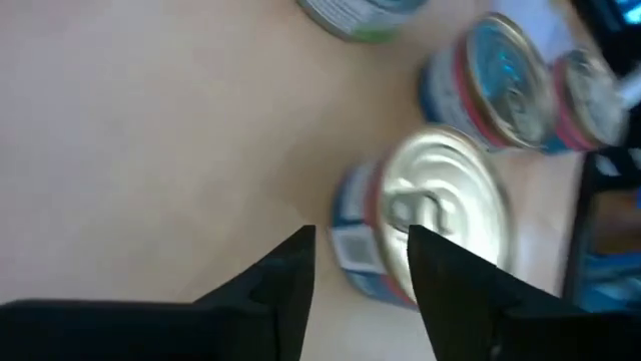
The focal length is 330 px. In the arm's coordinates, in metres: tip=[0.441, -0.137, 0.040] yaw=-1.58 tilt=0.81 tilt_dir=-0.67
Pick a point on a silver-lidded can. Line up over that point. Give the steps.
Silver-lidded can: pixel (431, 186)
Where the gripper would land: (296, 247)
Offset right in the image ≈ 0.041 m
Offset up in the image ≈ 0.024 m
Image right, in the arm's axes = (cos(yaw), sin(yaw)) = (cos(-1.58), sin(-1.58)) = (-0.009, -1.000)
Image up, in the arm's axes = (-sin(yaw), cos(yaw)) = (1.000, -0.009)
Move = offset right · image right + offset up · image up = 0.041 · (-0.009, -1.000) + 0.024 · (1.000, -0.009) = (0.024, -0.041) m
New position = tip + move = (0.441, -0.137) + (0.024, -0.041) = (0.465, -0.178) m
Length of the move = √(0.024² + (-0.041)²) = 0.048 m
Lined up before the move (within 0.02 m)? 0.048 ≥ 0.02, so no
